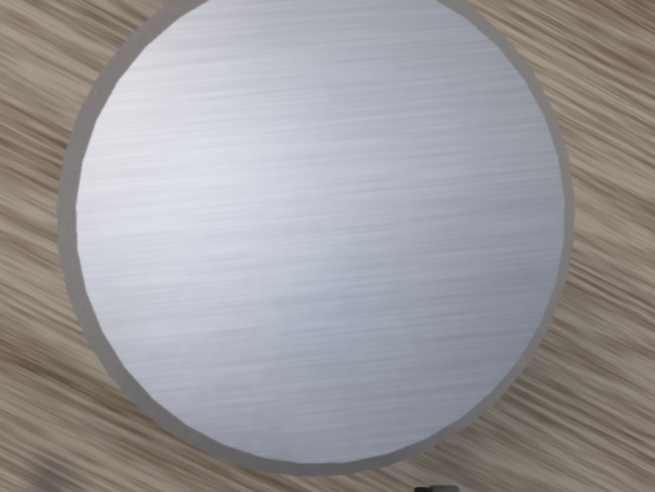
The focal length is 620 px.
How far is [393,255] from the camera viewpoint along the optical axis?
9.9 cm

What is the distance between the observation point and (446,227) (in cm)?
10.1

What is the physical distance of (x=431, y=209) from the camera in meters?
0.100

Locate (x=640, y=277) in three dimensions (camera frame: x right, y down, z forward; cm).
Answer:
(6.8, 0.7, 14.6)

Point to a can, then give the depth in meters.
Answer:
(316, 215), 0.097 meters

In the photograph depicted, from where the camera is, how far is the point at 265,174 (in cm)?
9.5

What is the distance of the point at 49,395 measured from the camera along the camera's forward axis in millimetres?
125

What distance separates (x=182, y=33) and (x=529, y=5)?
8.1 cm

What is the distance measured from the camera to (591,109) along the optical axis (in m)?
0.141

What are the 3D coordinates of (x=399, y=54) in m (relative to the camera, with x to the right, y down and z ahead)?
(0.011, -0.030, 0.097)

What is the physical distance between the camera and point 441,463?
141 millimetres

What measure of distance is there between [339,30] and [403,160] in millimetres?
22

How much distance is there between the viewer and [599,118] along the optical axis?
0.463 feet
